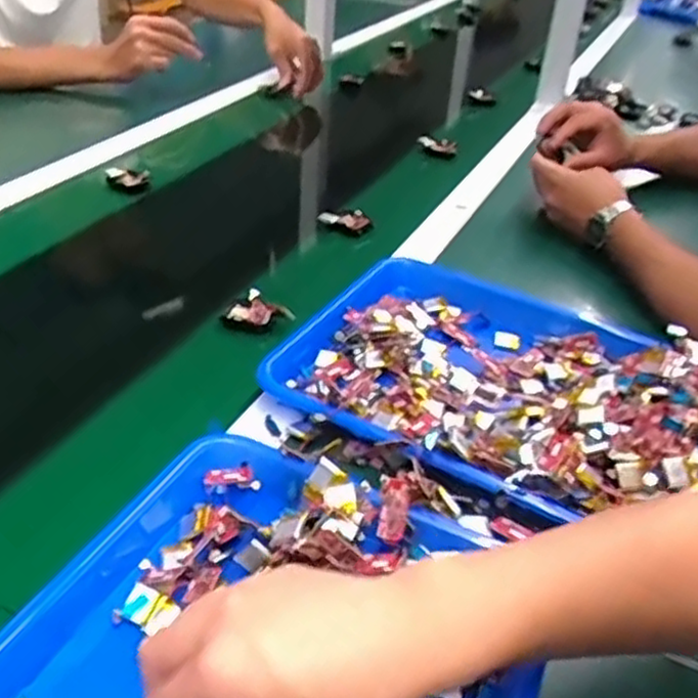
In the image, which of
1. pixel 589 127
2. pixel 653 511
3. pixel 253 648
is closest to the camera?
pixel 253 648

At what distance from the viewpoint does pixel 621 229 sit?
0.755 meters

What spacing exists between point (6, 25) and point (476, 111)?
0.764 metres

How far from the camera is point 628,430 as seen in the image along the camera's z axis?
0.519 m

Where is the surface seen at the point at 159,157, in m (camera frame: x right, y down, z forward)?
(-0.301, -0.304, 1.198)

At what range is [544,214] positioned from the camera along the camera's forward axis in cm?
84.0

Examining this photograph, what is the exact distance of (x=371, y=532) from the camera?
1.520 feet

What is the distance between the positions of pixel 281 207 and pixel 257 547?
1.184 metres

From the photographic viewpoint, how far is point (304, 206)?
155.2 cm

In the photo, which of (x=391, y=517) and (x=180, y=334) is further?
(x=180, y=334)

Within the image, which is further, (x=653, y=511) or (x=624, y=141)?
(x=624, y=141)

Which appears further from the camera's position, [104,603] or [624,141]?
[624,141]

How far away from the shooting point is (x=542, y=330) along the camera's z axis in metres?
0.692

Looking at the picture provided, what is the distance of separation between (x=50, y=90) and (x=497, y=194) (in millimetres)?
685

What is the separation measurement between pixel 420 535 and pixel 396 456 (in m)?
0.079

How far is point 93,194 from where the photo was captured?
86.8 centimetres

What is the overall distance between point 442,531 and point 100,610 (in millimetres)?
200

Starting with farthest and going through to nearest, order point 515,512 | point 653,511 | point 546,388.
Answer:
point 546,388 > point 515,512 > point 653,511

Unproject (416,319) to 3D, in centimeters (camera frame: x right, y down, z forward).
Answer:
(6.0, -2.6, 67.2)

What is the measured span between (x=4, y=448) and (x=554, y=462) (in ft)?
2.294

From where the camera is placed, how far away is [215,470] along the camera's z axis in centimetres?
49.4

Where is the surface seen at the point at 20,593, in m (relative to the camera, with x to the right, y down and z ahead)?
(-0.395, 0.294, 0.915)

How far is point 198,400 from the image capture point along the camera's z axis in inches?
36.89
